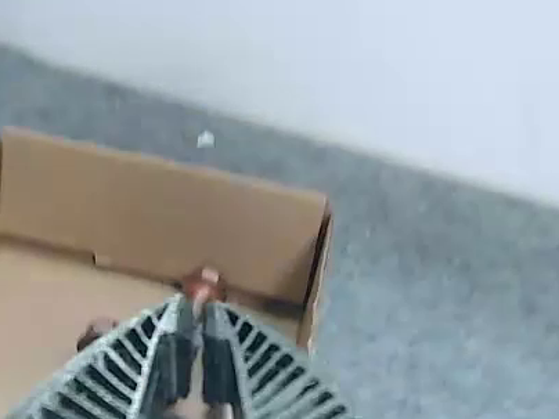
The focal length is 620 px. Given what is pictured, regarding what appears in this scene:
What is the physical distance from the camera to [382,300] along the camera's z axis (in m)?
0.302

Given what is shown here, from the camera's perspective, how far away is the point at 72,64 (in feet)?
1.378

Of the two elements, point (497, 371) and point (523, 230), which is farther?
point (523, 230)

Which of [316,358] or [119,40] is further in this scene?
[119,40]

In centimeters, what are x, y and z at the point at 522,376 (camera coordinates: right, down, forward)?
(10.6, 7.3, 28.1)

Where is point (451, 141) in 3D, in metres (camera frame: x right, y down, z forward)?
(0.102, -0.040, 0.374)

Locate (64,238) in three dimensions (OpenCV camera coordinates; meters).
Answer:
(-0.100, 0.014, 0.286)

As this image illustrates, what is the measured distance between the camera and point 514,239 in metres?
0.349

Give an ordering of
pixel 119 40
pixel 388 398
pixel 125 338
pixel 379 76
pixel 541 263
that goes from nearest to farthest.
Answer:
pixel 125 338, pixel 388 398, pixel 541 263, pixel 379 76, pixel 119 40

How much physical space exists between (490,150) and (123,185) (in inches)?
8.51

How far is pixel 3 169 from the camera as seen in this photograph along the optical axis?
276 millimetres

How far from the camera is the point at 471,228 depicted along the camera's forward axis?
1.151 ft

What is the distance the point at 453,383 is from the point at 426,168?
6.05 inches

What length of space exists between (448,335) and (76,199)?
181 mm

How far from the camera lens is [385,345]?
0.283 m

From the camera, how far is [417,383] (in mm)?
271

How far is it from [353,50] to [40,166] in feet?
0.608

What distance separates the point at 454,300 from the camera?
0.309 metres

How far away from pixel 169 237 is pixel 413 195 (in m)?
0.155

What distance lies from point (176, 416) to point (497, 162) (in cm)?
24.3

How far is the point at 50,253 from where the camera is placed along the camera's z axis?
29.1cm

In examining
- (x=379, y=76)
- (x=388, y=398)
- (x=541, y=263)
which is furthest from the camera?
(x=379, y=76)
